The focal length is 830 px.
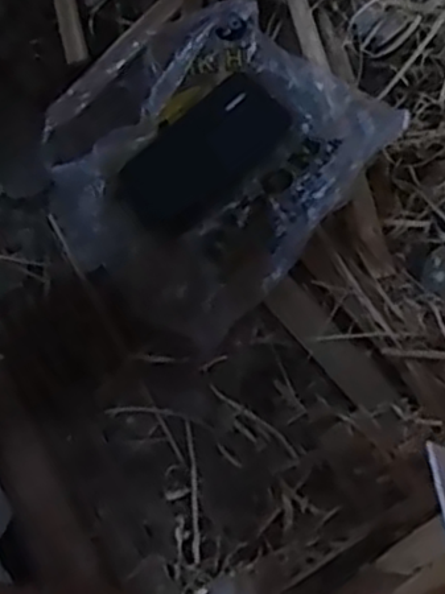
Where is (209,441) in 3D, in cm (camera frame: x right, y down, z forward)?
(-1.1, 11.7, 71.7)

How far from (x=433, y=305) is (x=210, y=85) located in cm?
28.7

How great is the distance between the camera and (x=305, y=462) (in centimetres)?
68.9

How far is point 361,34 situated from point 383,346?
33.5cm

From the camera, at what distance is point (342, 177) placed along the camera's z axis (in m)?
0.724

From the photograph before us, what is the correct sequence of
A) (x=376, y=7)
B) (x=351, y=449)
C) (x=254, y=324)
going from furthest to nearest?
(x=376, y=7) > (x=254, y=324) > (x=351, y=449)

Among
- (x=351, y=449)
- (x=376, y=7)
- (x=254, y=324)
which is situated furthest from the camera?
(x=376, y=7)

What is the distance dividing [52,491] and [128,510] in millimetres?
67

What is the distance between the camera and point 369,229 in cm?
76.0

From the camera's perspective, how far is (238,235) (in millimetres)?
732

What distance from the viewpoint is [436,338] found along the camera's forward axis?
70.4cm

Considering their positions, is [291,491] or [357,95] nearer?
[291,491]

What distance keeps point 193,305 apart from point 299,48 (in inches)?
10.89

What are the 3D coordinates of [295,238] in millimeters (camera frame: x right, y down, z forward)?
(63, -52, 724)

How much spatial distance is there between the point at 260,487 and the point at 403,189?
297 millimetres

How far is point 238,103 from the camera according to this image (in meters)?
0.774

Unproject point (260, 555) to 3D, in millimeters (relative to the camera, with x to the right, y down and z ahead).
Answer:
(29, 193, 674)

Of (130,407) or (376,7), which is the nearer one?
(130,407)

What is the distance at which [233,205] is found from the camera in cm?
73.7

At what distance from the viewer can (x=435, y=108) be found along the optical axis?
0.814 meters

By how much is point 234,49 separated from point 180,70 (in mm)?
64

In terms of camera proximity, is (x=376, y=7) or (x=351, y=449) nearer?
(x=351, y=449)

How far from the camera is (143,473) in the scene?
0.699 m
